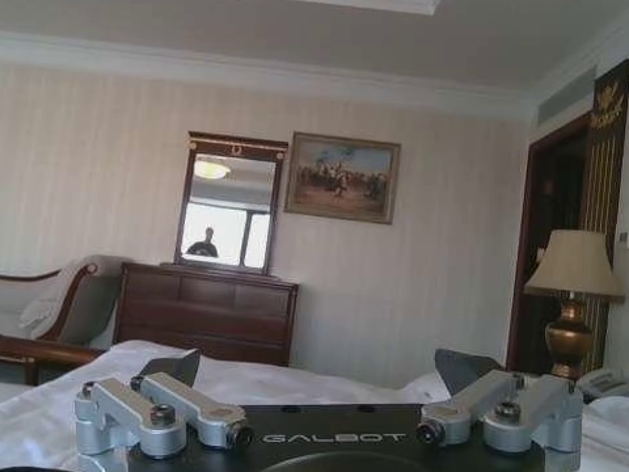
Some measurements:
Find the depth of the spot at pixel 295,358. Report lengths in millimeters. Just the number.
3686
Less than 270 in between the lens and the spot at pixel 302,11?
Yes
